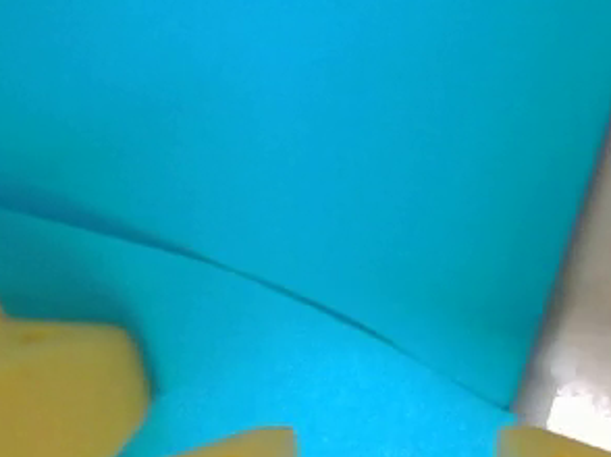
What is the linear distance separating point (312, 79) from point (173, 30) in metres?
0.025

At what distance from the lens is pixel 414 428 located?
0.124m

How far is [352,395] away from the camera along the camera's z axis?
0.127m

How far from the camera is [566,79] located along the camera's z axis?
0.099m

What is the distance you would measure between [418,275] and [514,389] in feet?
0.068

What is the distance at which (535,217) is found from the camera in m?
0.106

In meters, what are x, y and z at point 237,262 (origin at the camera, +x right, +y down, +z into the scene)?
(-0.010, 0.005, 0.130)

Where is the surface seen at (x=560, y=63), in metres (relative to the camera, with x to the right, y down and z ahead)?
(0.032, -0.021, 0.099)

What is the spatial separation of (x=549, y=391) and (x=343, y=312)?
0.107 ft

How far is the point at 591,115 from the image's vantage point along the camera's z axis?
9.8 centimetres

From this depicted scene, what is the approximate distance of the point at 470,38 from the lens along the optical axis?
10.7 cm

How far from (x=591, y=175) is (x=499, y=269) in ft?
0.062

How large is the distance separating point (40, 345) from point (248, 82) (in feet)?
0.156

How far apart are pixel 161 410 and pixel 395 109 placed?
0.056m

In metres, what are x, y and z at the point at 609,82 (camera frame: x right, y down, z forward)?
(0.037, -0.018, 0.096)

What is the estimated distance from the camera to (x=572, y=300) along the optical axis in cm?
10.5

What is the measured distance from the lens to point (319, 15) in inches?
4.71

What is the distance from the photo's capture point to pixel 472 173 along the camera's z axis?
0.111m
